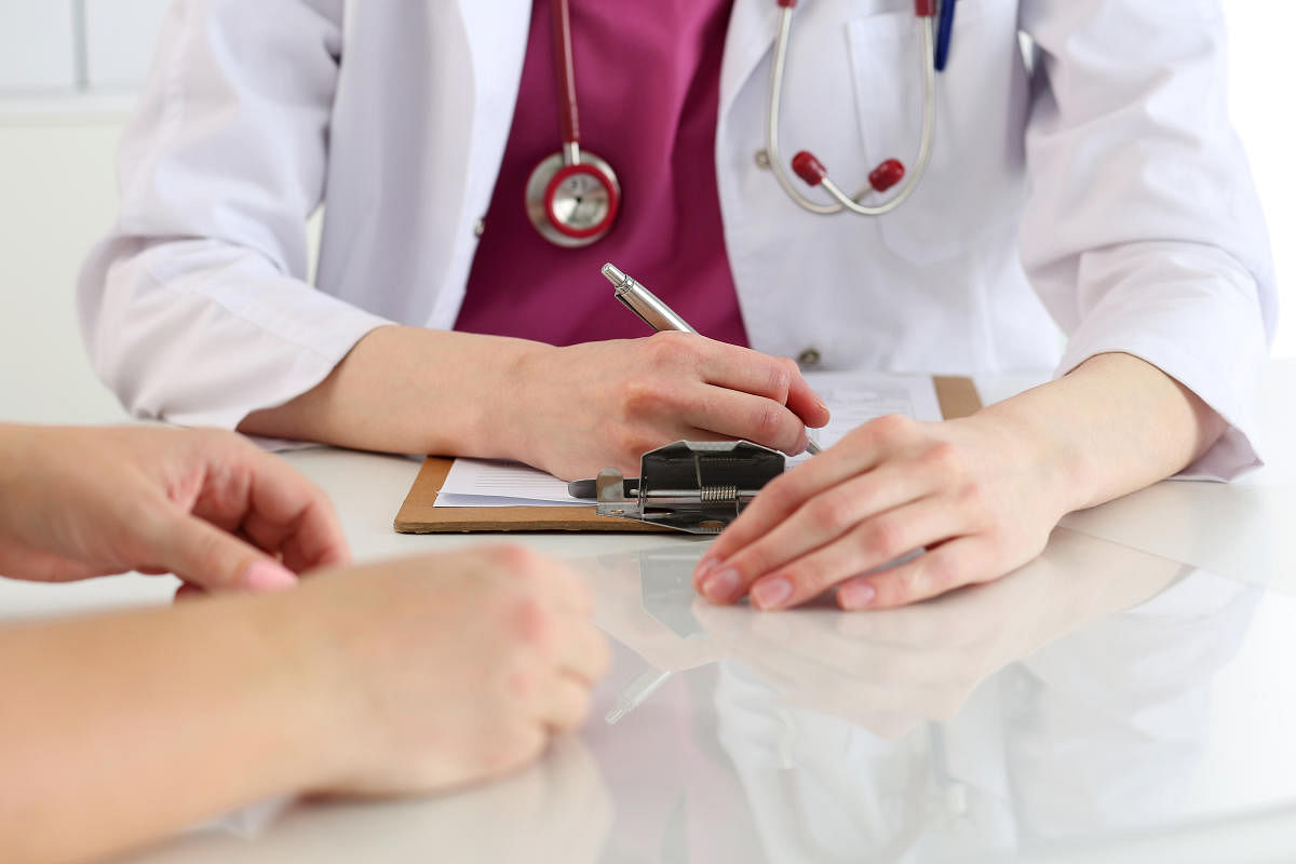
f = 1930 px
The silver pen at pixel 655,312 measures 0.4 inches across.
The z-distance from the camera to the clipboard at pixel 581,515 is 32.9 inches.
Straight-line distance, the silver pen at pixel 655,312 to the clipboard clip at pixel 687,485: 4.4 inches.
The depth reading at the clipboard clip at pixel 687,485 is 32.4 inches.
